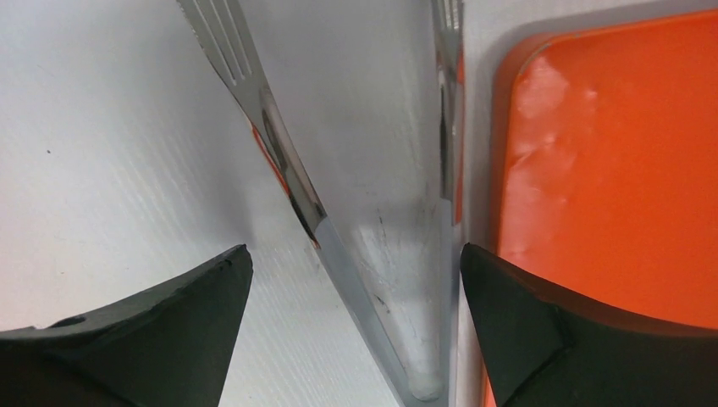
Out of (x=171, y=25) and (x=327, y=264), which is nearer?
(x=171, y=25)

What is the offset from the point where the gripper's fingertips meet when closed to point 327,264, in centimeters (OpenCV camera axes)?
(-1.3, 0.8, 1.4)

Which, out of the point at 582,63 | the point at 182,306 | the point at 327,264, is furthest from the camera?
the point at 327,264

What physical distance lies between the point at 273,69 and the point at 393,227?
0.077m

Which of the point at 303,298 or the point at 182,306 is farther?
the point at 303,298

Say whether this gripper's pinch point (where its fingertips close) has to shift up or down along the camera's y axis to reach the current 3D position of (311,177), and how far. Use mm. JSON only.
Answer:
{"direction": "up", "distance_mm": 29}

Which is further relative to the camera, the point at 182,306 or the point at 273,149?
the point at 273,149

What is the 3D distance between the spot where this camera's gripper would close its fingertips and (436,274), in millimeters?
41

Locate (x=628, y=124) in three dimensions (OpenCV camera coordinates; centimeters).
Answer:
(9.4, -2.9, 12.7)

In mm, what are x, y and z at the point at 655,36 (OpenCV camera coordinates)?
(94, -54, 114)

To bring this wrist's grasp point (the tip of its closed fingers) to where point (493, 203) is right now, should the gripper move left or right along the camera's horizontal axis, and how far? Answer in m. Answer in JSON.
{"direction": "right", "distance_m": 0.054}

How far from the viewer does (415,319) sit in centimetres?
17.6

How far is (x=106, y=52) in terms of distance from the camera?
0.413ft

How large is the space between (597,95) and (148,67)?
0.155 m

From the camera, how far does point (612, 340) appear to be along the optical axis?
61mm

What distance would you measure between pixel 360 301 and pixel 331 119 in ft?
0.280

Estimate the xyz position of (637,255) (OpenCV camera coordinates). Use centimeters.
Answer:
(11.6, 2.0, 15.1)

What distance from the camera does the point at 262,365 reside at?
0.192m

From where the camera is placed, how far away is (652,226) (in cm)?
14.5

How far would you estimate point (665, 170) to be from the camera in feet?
0.440

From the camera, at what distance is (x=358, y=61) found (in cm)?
12.6

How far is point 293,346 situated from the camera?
18.5cm

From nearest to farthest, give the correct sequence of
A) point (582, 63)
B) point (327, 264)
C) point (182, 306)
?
point (182, 306), point (582, 63), point (327, 264)

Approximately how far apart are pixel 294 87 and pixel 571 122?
3.86 inches

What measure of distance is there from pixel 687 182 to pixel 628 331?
112 millimetres

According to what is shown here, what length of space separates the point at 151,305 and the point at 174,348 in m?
0.012

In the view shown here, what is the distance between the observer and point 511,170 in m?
0.135
